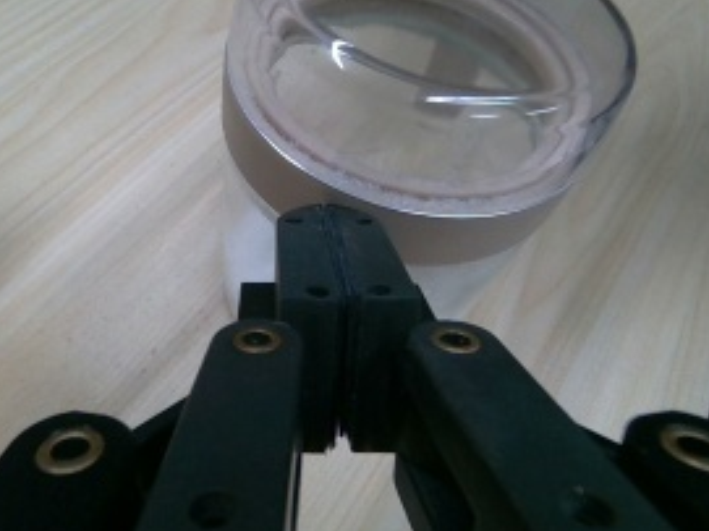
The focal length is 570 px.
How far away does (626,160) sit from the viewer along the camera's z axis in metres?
0.26

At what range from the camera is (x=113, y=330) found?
174mm

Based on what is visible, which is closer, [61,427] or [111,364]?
[61,427]

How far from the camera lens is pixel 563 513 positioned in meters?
0.05

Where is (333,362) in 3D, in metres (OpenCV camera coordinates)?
(-0.003, 0.014, 0.083)

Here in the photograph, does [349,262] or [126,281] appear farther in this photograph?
[126,281]

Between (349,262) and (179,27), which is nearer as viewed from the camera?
(349,262)

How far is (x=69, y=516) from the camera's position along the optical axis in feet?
0.16

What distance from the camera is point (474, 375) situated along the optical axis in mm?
71

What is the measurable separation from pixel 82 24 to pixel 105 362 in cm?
16.6

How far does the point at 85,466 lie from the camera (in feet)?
0.18

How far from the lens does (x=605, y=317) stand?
213 millimetres

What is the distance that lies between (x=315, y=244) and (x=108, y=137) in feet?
0.50

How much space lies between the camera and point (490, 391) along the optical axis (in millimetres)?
68

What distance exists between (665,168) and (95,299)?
0.24m

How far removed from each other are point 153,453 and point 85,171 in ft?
0.55

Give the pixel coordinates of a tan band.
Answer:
(412, 218)

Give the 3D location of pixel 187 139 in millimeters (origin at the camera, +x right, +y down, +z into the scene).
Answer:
(-67, -50, 220)
